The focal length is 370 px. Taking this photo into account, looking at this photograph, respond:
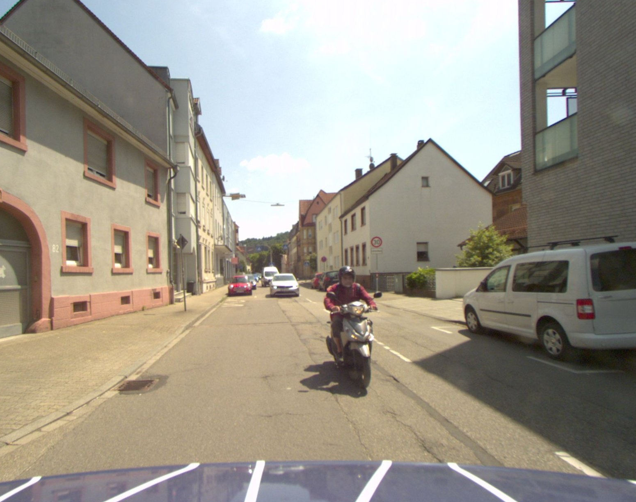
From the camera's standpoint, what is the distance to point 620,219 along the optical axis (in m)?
9.59

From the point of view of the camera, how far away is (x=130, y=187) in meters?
13.5

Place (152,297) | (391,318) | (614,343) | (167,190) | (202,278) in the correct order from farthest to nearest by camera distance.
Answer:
1. (202,278)
2. (167,190)
3. (152,297)
4. (391,318)
5. (614,343)

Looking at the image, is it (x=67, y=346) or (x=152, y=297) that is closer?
(x=67, y=346)

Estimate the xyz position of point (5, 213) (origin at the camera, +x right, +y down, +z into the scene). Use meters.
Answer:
(-7.37, -0.89, 7.79)

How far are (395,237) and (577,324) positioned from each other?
2360cm

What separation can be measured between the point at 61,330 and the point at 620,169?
1420cm

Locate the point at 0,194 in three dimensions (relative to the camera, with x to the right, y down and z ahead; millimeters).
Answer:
(-7252, -1297, 7551)

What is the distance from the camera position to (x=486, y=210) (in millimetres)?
31311

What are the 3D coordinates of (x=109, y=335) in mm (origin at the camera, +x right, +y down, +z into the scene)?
(-5538, 2231, 8969)

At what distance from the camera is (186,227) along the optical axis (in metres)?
19.4

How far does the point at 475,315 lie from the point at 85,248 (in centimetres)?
1091

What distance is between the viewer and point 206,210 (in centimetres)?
2891

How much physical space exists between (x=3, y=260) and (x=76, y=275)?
2.24 meters

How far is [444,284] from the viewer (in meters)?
17.9

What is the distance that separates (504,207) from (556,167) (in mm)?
29012

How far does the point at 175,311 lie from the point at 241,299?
8030 millimetres

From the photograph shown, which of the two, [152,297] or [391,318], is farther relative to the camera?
[152,297]

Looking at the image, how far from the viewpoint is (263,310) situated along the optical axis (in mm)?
16851

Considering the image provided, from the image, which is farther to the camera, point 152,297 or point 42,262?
point 152,297

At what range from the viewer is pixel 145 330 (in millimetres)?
9752

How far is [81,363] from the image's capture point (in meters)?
6.30

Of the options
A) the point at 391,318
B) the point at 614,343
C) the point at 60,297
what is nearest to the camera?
the point at 614,343
